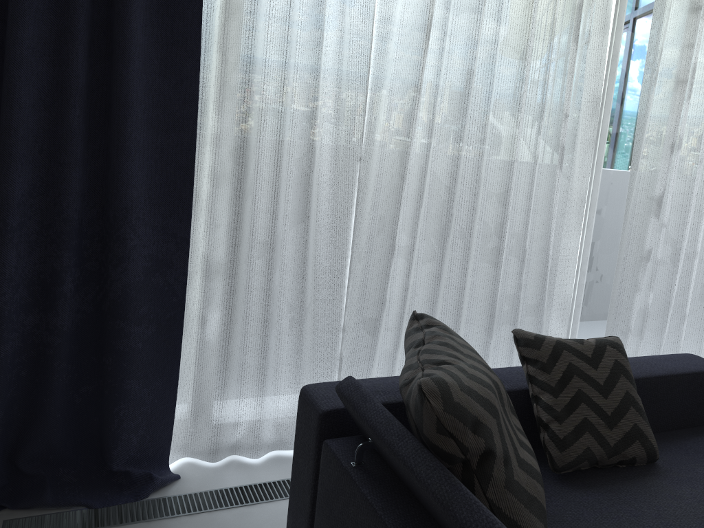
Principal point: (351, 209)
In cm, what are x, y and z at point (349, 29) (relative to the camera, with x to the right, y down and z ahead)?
(-1, -64, 214)

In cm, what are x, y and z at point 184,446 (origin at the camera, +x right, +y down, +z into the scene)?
(-59, 84, 215)

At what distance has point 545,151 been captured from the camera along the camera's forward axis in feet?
8.41

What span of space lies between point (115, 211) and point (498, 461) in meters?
1.27

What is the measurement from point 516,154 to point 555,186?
26 cm

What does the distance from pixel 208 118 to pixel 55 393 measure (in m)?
0.97

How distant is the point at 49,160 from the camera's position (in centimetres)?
175

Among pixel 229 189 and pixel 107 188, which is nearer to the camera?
pixel 107 188

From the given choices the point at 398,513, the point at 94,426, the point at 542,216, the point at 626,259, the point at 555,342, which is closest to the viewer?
the point at 398,513

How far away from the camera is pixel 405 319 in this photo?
2423 millimetres

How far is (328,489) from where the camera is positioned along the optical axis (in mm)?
1487

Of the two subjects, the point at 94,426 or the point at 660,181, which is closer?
the point at 94,426

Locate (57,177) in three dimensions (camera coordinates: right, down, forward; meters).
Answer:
(-0.85, -0.09, 1.75)

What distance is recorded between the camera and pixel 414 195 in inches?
91.7

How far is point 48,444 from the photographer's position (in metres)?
1.87

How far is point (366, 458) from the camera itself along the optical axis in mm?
1458

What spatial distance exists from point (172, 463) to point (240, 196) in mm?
982

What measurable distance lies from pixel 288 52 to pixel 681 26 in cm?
180

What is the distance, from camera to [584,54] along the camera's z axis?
8.29 feet

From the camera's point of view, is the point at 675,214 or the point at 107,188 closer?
the point at 107,188

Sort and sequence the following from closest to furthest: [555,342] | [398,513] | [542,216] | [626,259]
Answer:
[398,513], [555,342], [542,216], [626,259]

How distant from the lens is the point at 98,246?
1879mm

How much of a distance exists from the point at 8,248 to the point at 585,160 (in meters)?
2.21
